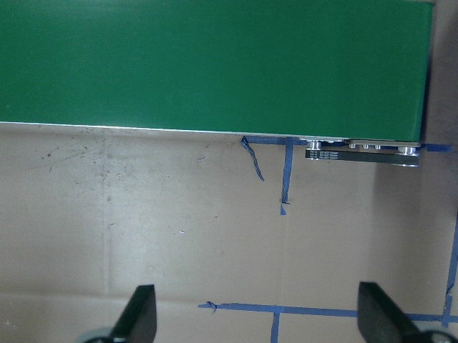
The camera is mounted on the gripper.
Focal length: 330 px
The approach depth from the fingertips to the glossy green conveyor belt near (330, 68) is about 22 cm.
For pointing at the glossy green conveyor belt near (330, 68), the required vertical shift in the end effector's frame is up.
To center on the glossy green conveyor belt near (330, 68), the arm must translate right.
